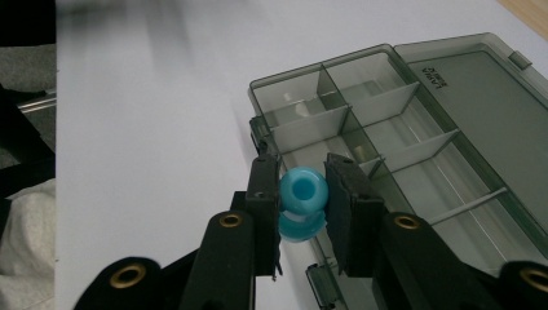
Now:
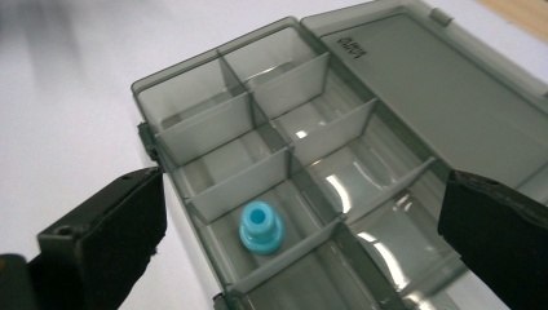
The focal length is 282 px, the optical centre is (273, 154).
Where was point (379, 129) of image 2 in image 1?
[449, 155]
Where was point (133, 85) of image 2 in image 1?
[252, 83]
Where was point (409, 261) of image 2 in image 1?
hidden
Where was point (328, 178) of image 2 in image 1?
hidden
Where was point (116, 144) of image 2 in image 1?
[219, 127]
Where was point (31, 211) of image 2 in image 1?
[151, 171]
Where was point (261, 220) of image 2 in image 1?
hidden
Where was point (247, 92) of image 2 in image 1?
[347, 105]
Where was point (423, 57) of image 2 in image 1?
[497, 95]
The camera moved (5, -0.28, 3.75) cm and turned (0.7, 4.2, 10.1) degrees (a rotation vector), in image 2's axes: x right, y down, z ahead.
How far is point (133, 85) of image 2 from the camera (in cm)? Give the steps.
Same point in image 1: (252, 83)
Lens distortion: small
Corrected for the turn = (252, 83) rotated by (-0.7, -4.2, -10.1) degrees = (219, 93)
Shift in x = 219 − 133 = 86 px
Pixels from centre = 219 − 273 = -54 px
Depth = (focal length × move right − pixels from centre × move ahead) / shift = (282 × 5 − (-54) × 3.75) / 86 = (1410 − (-202.5)) / 86 = 1612.5 / 86 = 18.8 cm
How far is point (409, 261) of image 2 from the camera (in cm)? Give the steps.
Same point in image 1: hidden, so can't triangulate
Depth by eye ≈ 16.5 cm
